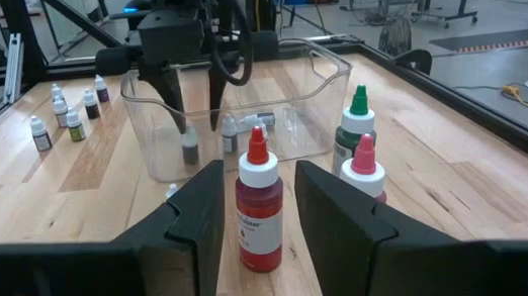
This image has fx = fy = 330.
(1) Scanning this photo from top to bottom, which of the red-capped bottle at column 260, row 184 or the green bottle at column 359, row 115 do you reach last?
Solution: The red-capped bottle
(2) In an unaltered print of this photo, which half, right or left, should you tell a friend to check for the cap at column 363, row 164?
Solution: Right
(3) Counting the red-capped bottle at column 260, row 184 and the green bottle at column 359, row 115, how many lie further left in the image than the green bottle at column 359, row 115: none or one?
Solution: One
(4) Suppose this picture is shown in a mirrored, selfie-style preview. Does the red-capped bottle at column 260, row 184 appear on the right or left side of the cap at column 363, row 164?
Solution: Right
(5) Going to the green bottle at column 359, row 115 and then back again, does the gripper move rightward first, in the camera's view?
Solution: Yes
